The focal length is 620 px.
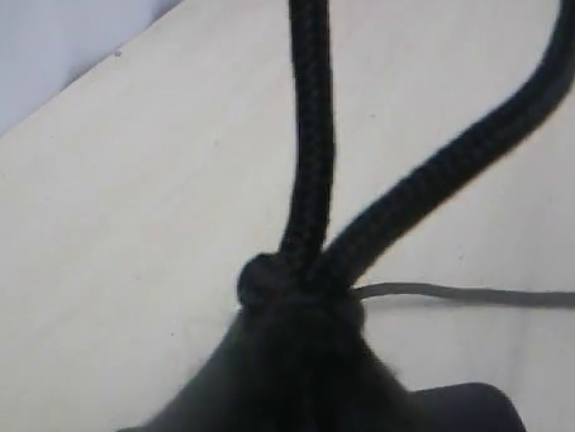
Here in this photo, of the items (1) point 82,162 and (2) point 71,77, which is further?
(2) point 71,77

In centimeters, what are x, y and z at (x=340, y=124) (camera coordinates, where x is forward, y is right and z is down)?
(46.8, 4.0, -6.9)

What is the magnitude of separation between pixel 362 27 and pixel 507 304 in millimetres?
352

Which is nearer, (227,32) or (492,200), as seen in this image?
(492,200)

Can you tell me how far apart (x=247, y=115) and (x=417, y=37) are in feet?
0.628

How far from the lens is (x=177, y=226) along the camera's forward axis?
0.393 meters

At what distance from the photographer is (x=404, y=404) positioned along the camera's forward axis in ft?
0.268

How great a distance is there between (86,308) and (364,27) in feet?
1.263

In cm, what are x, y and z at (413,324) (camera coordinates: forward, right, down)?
(32.2, 6.5, 5.6)

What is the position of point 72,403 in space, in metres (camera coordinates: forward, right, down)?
(0.300, -0.102, 0.089)

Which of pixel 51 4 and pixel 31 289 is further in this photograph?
pixel 51 4

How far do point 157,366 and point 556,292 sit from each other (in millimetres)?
212

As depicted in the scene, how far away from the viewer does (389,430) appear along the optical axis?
7.4 centimetres

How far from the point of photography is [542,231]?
36.7 cm

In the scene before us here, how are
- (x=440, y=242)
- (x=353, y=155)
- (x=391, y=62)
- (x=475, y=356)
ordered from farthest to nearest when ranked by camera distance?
(x=391, y=62), (x=353, y=155), (x=440, y=242), (x=475, y=356)

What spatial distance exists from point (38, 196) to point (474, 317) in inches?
11.41

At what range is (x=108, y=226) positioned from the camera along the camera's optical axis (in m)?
0.397

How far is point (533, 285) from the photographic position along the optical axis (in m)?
0.336

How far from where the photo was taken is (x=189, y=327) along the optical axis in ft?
1.084

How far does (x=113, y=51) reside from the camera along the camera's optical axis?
0.589 metres

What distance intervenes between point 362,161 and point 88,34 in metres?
0.289

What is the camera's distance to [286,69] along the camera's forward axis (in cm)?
54.0

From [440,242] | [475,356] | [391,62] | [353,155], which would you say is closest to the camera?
[475,356]
